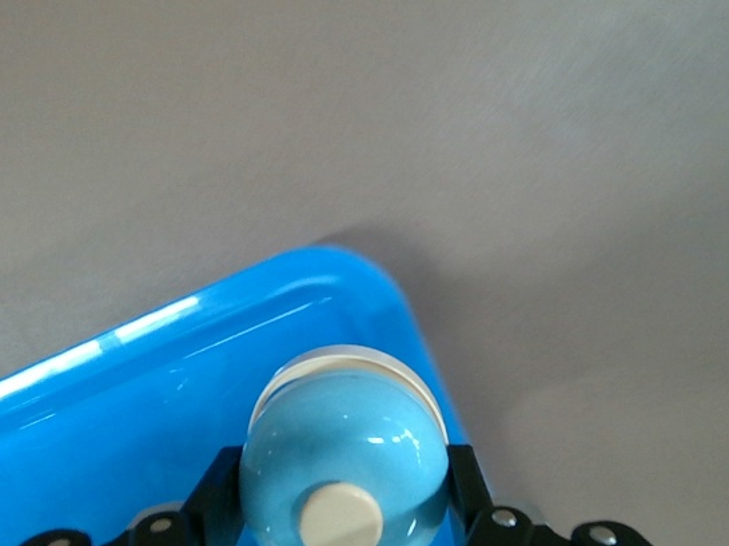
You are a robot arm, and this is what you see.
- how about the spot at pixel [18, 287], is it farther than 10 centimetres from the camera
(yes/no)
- yes
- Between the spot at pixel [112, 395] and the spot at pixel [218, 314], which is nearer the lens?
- the spot at pixel [218, 314]
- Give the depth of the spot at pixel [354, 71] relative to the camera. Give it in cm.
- 21.5 centimetres
